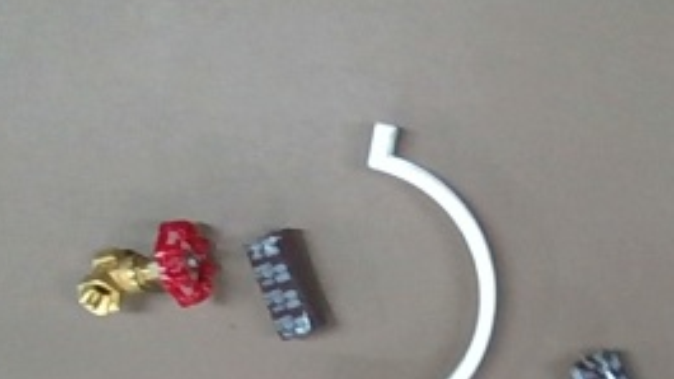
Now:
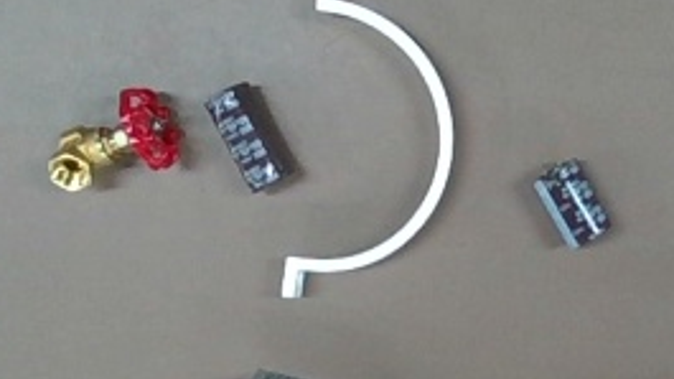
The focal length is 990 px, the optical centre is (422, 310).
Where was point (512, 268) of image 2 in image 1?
out of view
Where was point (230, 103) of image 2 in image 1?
[270, 249]
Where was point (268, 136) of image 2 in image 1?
[304, 285]
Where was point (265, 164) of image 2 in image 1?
[298, 314]
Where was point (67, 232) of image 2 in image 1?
[87, 354]
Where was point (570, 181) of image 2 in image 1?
[611, 374]
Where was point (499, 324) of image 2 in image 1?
out of view
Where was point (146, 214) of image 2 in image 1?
[172, 343]
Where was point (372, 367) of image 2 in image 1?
out of view
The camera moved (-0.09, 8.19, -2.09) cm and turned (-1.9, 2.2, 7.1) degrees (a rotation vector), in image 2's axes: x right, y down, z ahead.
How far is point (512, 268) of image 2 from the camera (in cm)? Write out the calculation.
Match in image 1: out of view, so can't triangulate
Depth by eye: about 61.9 cm
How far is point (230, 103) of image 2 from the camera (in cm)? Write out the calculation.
Match in image 1: (270, 249)
Lens distortion: small
Without the rotation = (270, 249) rotated by (1.9, -2.2, -7.1) degrees = (222, 237)
Shift in y = 237 - 103 = 134 px
Pixels from centre = 237 - 310 = -73 px
Depth = (focal length * move down - pixels from centre * move ahead) / shift = (990 * 8.19 - (-73) * (-2.09)) / 134 = (8108.1 - 152.57) / 134 = 7955.53 / 134 = 59.4 cm
